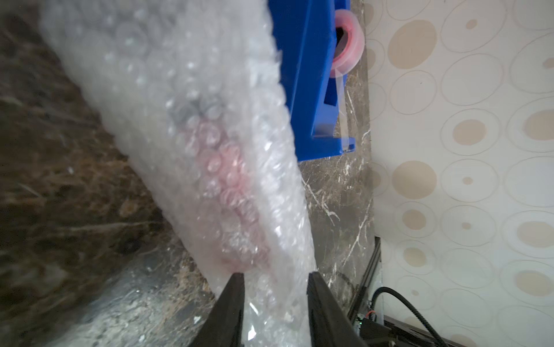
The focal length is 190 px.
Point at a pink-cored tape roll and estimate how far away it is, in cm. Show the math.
Position in the image: (345, 60)
Opposite edges: (337, 43), (364, 45)
Size in pixels = sqrt((364 - 337)^2 + (45 - 43)^2) = 27 px
Physical size ≈ 2.3 cm
Distance from the camera = focal length * physical size / size in pixels = 190 * 2.3 / 27 = 16.2 cm
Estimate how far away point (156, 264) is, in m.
0.113
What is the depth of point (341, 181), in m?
0.354
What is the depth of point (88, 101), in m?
0.090
